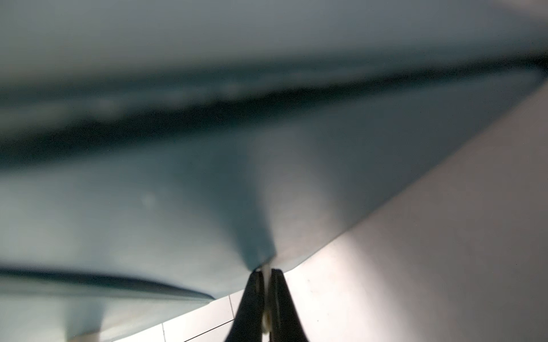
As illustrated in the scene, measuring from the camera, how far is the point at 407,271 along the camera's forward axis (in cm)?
6.3

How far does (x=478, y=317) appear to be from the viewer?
46mm

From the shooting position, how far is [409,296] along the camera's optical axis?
0.065 meters

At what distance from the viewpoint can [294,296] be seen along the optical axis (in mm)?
210

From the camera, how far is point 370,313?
87mm

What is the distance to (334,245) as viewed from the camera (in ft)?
0.349

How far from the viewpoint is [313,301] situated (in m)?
0.156

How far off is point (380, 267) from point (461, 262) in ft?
0.105

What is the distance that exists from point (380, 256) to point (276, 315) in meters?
0.044

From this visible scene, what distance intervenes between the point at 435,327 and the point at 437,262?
0.070 feet

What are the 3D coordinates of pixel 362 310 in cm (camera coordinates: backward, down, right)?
(-9.2, 6.3, 4.6)

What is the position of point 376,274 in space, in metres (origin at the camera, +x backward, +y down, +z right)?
(-0.078, 0.039, 0.044)

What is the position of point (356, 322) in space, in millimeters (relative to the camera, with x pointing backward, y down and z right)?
(-100, 73, 46)

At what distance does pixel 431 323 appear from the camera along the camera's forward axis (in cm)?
5.8

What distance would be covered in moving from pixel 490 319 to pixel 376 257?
0.109 ft

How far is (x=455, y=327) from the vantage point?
52 mm
